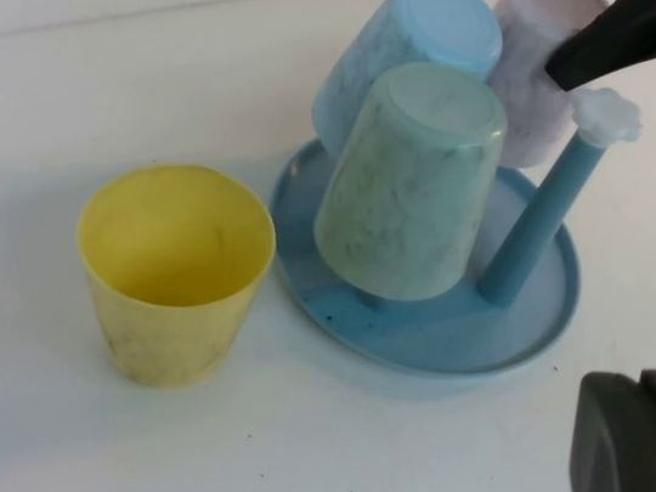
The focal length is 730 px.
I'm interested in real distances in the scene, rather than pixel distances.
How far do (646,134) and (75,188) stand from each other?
41.9 cm

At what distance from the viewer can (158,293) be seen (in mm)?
377

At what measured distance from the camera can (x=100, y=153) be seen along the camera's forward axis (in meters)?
0.46

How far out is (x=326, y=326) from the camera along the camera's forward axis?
0.40 meters

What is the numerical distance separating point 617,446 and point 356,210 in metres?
0.23

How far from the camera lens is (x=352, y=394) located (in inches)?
14.98

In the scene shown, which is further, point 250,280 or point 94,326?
point 94,326

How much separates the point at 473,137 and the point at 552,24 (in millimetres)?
108

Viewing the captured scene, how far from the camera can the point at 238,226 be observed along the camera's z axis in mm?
346

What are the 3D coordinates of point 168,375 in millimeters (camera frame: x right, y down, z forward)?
(-76, 62, 352)

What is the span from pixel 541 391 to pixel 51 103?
352 mm

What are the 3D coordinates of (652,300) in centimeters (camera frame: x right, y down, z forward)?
(20.3, 3.4, 45.6)

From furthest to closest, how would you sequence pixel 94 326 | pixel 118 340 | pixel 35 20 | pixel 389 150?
pixel 35 20, pixel 94 326, pixel 118 340, pixel 389 150

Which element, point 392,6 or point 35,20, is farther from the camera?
point 35,20

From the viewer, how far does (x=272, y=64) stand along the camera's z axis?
21.58 inches

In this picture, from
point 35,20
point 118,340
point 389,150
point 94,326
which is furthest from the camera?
point 35,20

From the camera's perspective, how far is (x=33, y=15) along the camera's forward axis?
0.50 meters

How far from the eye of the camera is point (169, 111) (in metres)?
0.50

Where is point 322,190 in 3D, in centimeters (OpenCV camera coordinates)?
(-0.4, -3.6, 47.0)

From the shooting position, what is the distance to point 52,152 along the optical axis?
457mm

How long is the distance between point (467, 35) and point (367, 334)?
0.17m

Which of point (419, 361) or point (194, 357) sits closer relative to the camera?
point (194, 357)

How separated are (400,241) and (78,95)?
0.28 meters
